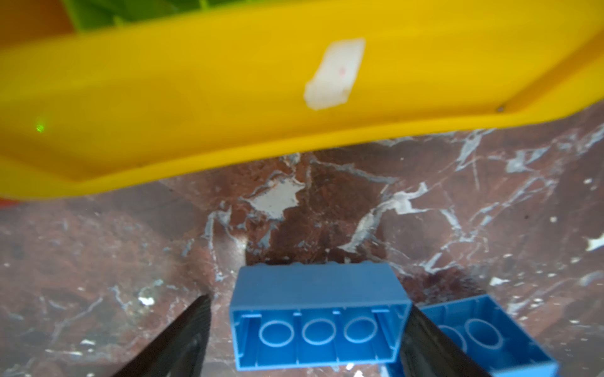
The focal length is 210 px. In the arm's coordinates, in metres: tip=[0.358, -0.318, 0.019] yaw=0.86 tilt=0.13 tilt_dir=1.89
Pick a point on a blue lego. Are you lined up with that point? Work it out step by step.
Blue lego: at (318, 313)
Going straight down, the gripper lands at: (298, 310)
Offset right in the image ~ 0.007 m
Offset up in the image ~ 0.013 m
Image right, in the arm's axes = (cos(yaw), sin(yaw)) = (cos(0.86), sin(0.86)) = (0.652, 0.758)
Image up, in the arm's axes = (-sin(yaw), cos(yaw)) = (-0.758, 0.652)
Move = offset right * image right + offset up * image up = 0.007 * (0.652, 0.758) + 0.013 * (-0.758, 0.652) = (-0.005, 0.014) m
Target = tip + move = (0.358, -0.318) + (-0.005, 0.014) = (0.353, -0.304) m
Length of the move = sqrt((-0.005)**2 + 0.014**2) = 0.015 m
Lined up (within 0.02 m)? 0.015 < 0.02, so yes
